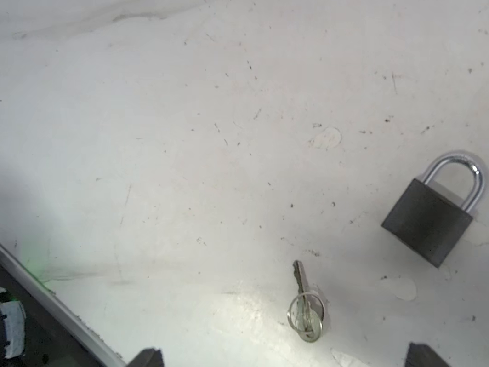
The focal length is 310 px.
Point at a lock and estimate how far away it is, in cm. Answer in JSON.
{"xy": [427, 224], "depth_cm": 14.7}
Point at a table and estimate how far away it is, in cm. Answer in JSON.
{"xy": [180, 110], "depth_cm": 21.0}
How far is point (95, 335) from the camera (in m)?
0.21
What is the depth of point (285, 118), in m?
0.19
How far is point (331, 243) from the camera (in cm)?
17.1
